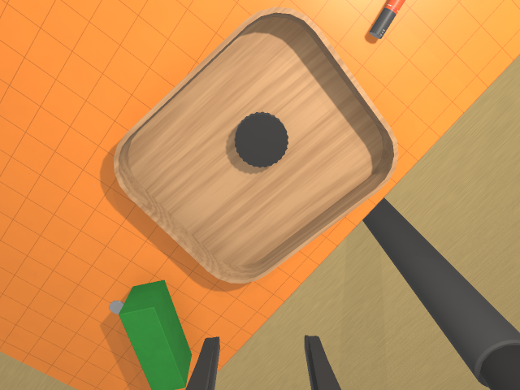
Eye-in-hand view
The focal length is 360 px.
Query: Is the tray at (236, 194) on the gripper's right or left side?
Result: left
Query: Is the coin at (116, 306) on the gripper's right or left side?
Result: left
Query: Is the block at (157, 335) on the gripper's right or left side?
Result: left
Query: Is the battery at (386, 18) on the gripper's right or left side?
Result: right
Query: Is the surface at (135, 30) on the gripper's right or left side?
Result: left
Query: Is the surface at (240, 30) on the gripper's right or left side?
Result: left
